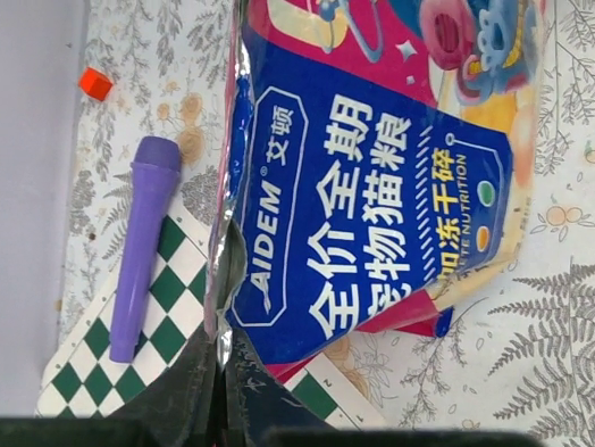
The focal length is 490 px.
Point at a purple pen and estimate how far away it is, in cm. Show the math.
Position in the image: (157, 162)
Edges: (130, 360), (160, 138)
Size in pixels = √((160 − 130)² + (360 − 138)²) = 224 px
Physical size ≈ 23.0 cm
Depth = focal length × physical size / size in pixels = 490 × 23.0 / 224 = 50.3 cm
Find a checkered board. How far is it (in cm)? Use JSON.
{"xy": [90, 383], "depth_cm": 56.6}
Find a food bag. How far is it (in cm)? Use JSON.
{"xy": [377, 170], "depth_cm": 17.9}
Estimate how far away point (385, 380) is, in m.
0.383
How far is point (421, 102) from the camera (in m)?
0.187
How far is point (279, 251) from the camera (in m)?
0.157
